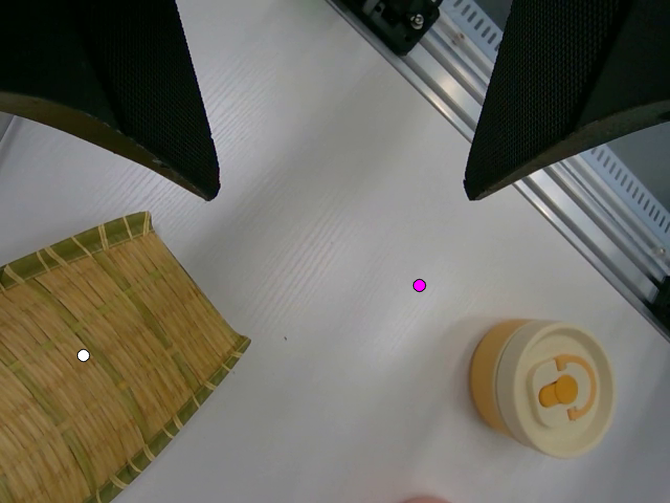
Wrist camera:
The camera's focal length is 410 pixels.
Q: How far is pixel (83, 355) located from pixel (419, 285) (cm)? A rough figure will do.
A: Around 28cm.
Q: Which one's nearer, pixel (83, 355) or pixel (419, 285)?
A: Pixel (83, 355).
